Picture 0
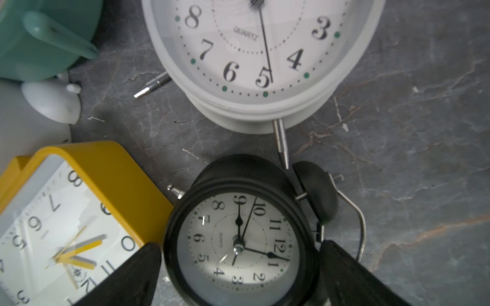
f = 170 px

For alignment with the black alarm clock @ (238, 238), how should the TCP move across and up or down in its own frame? Left: 0.1 centimetres, then up: 0.6 centimetres.
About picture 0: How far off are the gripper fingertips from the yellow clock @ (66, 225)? ~12.8 centimetres.
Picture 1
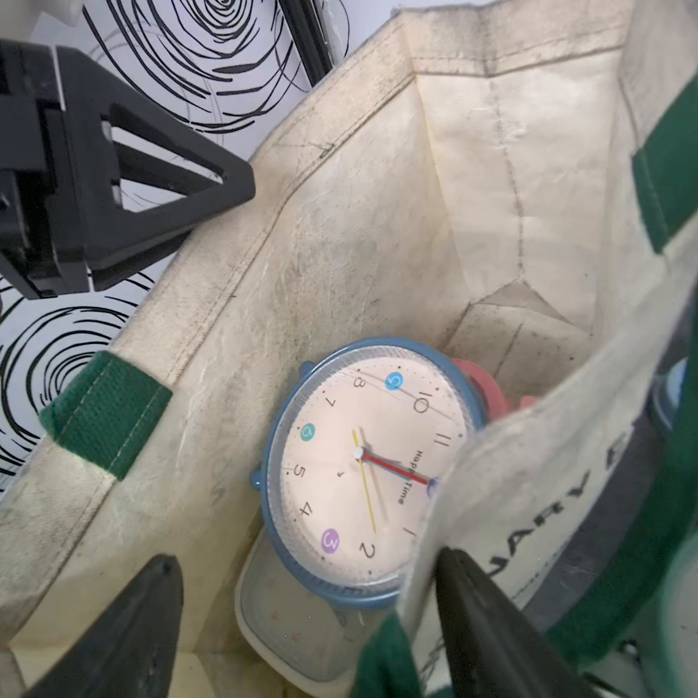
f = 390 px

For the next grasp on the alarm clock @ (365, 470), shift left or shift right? Right.
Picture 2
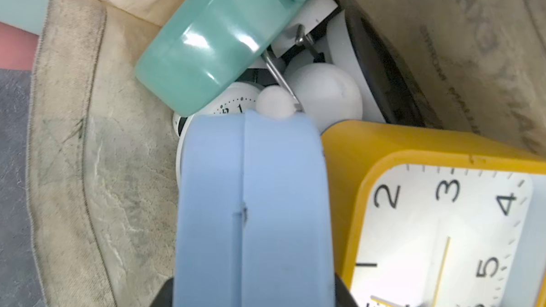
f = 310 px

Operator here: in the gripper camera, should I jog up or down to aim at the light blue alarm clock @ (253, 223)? Up.
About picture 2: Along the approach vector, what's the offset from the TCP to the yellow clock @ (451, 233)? ~3.0 centimetres.
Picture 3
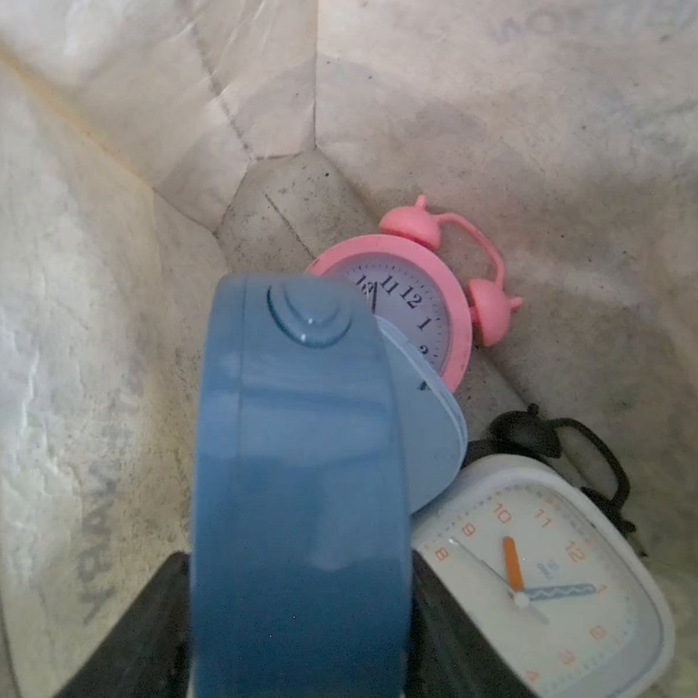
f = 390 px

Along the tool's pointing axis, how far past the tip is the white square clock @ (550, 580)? ~4.4 centimetres.
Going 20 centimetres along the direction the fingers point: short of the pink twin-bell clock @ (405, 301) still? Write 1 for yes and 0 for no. 0
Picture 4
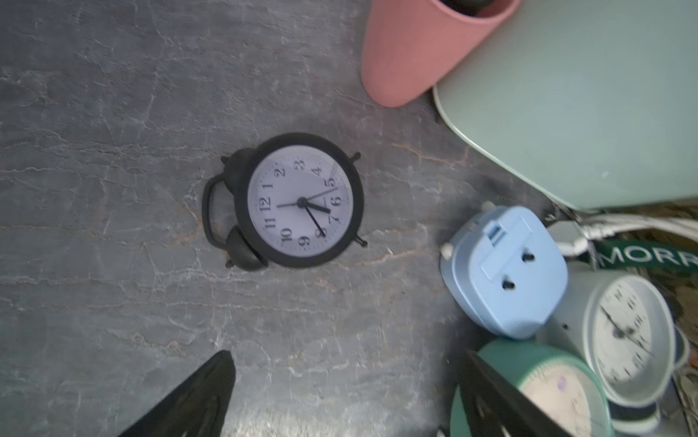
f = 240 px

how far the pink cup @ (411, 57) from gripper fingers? ~16.6 centimetres.
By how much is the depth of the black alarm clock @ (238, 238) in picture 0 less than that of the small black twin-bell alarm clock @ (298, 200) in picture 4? 8.0 centimetres.
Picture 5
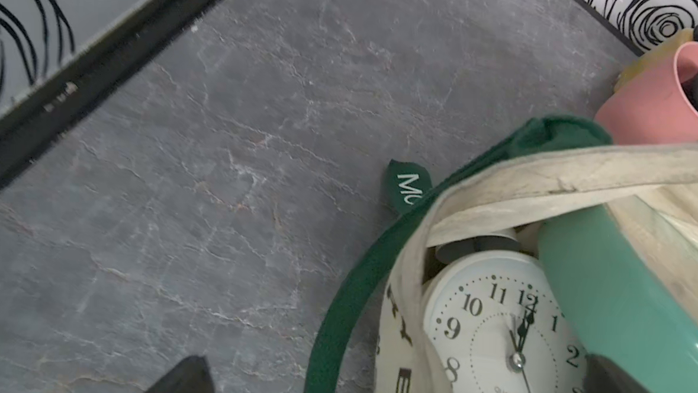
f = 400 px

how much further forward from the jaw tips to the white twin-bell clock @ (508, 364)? ~6.2 centimetres.
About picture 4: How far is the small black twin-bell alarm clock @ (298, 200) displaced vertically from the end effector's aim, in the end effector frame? Up: 2.1 centimetres.
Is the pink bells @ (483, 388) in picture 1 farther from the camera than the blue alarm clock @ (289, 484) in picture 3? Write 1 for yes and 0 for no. 1
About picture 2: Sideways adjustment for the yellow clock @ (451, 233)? Right: 8.1 centimetres.
